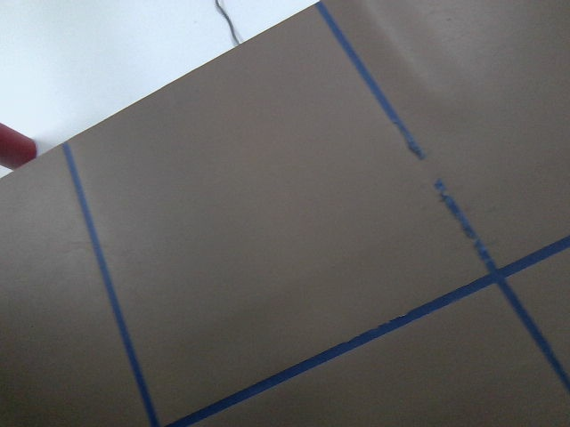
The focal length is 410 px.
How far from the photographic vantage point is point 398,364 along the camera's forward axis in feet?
1.386

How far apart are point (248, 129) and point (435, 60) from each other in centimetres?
23.6

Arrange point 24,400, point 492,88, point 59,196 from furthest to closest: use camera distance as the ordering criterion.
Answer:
point 59,196 > point 24,400 > point 492,88

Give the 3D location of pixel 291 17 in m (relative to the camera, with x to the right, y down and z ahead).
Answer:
(0.008, -0.253, 0.527)

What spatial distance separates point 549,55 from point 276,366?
454 mm

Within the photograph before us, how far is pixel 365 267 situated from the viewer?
0.450 m

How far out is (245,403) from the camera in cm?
44.2

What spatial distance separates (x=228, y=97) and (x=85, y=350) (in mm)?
359

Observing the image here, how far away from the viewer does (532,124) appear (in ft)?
1.457

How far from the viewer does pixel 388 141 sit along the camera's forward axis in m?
0.473

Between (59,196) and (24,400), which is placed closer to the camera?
(24,400)

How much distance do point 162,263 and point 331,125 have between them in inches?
10.38

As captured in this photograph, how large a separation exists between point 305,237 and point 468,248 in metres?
0.171

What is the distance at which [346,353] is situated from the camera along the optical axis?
43.3 centimetres

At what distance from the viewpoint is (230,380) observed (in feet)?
1.489

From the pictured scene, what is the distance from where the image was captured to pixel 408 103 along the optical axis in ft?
1.574

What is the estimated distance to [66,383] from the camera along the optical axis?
0.497 meters

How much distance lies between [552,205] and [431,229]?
12.1 centimetres

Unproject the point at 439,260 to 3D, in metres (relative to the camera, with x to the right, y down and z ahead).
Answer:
(0.162, 0.047, 0.435)

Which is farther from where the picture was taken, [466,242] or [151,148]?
[151,148]

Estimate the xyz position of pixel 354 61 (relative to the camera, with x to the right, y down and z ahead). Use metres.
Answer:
(0.082, -0.185, 0.496)

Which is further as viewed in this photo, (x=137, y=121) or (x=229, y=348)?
(x=137, y=121)

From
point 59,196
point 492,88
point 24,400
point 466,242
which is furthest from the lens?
point 59,196
